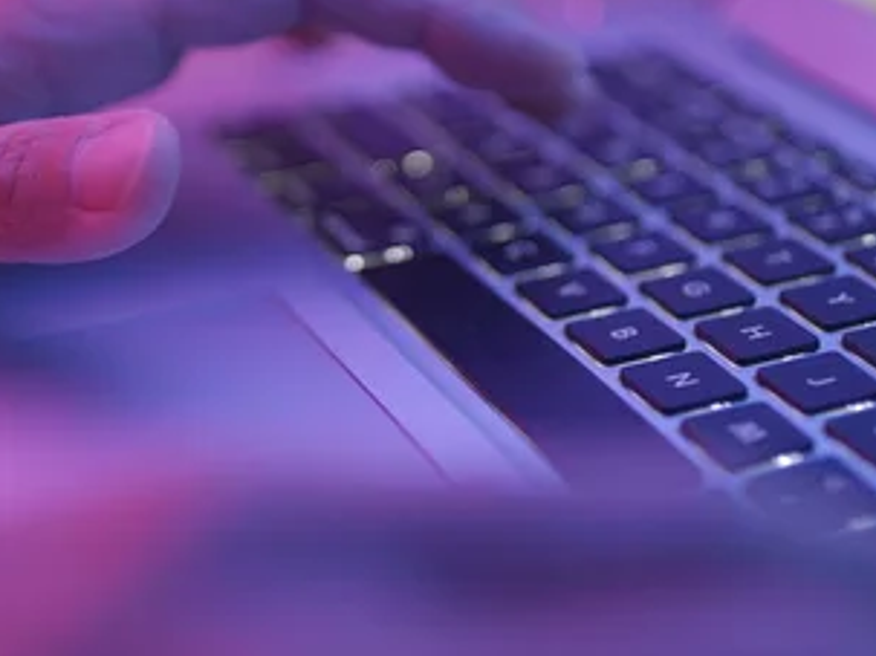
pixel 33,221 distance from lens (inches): 14
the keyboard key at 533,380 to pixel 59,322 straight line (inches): 3
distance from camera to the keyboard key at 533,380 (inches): 15
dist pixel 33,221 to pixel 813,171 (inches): 6
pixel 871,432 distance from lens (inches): 14
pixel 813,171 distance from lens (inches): 17
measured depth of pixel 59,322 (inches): 15
